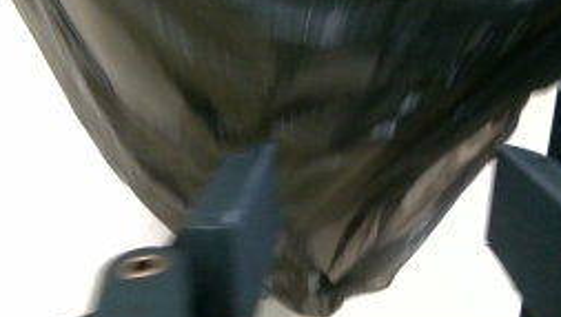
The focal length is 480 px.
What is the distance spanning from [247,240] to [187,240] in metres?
0.010

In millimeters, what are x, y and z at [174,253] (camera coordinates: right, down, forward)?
(-15, 14, 72)

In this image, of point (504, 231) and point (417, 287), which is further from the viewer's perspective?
point (417, 287)

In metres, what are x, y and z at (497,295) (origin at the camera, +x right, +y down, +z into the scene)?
(0.115, 0.073, 0.244)

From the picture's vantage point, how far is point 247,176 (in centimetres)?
8.7

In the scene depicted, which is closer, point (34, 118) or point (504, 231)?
point (504, 231)

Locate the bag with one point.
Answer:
(315, 287)

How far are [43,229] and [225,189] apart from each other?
0.185 metres

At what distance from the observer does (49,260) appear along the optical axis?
23.1cm

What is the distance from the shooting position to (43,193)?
9.71 inches

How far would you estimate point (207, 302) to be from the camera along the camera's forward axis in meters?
0.075

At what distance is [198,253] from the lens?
0.073 meters

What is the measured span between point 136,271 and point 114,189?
192mm

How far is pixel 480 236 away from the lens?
26.0 centimetres

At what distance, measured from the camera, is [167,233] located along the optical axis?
24.2cm

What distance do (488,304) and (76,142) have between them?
9.06 inches

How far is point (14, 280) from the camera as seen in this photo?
0.226 meters

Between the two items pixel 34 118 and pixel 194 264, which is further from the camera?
pixel 34 118
